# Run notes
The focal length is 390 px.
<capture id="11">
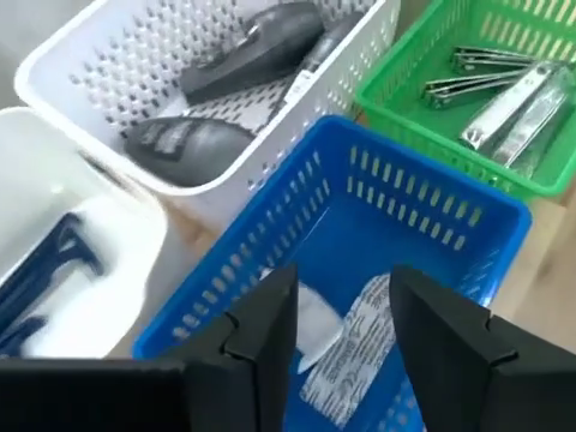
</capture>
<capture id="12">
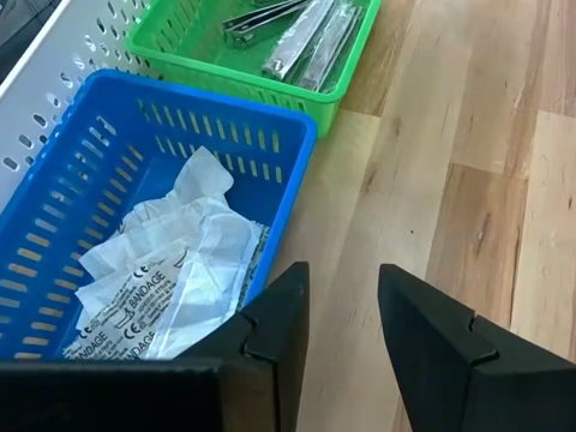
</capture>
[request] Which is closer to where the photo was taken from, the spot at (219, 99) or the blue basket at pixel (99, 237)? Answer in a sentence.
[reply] When the spot at (219, 99) and the blue basket at pixel (99, 237) are compared by distance to the camera, the closer is the spot at (219, 99).
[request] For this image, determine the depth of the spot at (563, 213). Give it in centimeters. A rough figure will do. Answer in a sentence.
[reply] The spot at (563, 213) has a depth from the camera of 20 cm.
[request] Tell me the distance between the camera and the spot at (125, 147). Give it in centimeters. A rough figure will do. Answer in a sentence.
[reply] The spot at (125, 147) sits 21 cm from the camera.
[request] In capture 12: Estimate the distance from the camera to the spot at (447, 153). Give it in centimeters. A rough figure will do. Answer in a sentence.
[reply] From the lens, the spot at (447, 153) is about 22 cm away.
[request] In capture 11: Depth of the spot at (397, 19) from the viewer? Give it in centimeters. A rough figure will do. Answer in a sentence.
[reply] The distance between the camera and the spot at (397, 19) comes out to 24 cm.
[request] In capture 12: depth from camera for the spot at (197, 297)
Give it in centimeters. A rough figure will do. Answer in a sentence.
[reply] Relative to the camera, the spot at (197, 297) sits at a depth of 17 cm.
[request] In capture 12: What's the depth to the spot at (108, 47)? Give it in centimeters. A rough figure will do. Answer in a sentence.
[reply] Along the camera's viewing axis, the spot at (108, 47) is 19 cm out.
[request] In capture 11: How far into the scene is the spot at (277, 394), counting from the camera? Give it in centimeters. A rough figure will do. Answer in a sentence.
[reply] The range from the camera to the spot at (277, 394) is 8 cm.
